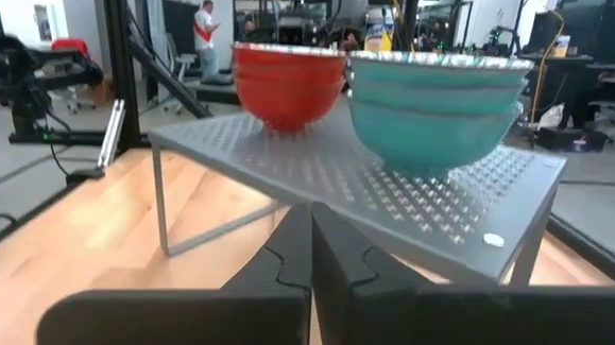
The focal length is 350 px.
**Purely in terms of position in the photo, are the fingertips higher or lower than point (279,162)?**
Lower.

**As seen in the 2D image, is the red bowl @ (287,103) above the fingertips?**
Yes.

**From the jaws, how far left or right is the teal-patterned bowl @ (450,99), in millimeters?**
Right: 86 mm.

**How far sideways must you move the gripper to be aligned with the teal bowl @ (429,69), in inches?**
Right: 3 in.

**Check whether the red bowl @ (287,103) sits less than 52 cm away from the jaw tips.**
Yes.

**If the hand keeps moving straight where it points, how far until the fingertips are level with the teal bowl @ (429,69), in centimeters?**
10 cm.

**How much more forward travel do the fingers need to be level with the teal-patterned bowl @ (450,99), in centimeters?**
9 cm.

